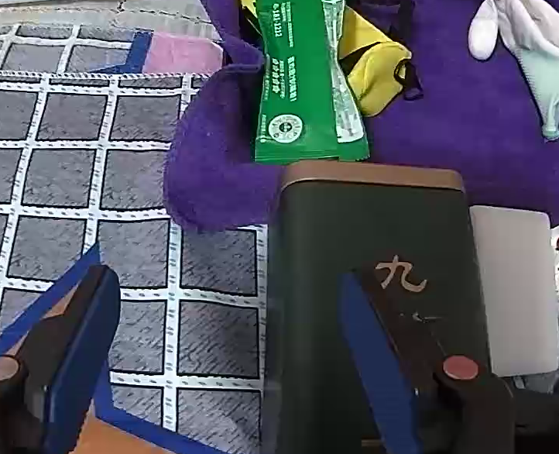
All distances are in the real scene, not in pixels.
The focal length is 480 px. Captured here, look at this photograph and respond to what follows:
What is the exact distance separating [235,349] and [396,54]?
7.27 inches

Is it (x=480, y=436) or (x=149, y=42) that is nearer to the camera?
(x=480, y=436)

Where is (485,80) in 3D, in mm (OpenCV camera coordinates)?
(148, -97, 303)

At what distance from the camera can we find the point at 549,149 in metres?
0.285

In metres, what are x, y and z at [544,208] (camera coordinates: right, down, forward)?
(0.164, -0.006, 0.261)

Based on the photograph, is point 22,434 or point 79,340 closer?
point 22,434

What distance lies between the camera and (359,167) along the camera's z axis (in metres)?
0.184

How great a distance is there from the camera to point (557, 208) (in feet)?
0.861

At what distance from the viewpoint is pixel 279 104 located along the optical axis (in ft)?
0.773

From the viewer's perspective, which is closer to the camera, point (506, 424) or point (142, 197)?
point (506, 424)

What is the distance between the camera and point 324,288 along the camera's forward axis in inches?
6.36

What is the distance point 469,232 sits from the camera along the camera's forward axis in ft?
0.597

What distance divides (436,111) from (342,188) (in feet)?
0.458

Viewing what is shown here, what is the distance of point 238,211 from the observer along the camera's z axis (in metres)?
0.216

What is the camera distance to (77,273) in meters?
0.210

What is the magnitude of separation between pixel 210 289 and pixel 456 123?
18.2cm

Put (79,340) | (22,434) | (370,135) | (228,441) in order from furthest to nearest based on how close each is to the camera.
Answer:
(370,135), (228,441), (79,340), (22,434)

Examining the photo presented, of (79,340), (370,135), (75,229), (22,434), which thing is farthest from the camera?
(370,135)

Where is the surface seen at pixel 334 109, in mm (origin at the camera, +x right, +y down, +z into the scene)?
(28, -58, 233)

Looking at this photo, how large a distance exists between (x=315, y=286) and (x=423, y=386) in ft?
0.278

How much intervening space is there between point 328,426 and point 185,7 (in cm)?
27.1

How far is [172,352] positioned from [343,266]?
0.282 ft

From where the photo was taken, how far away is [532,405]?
7.6 cm
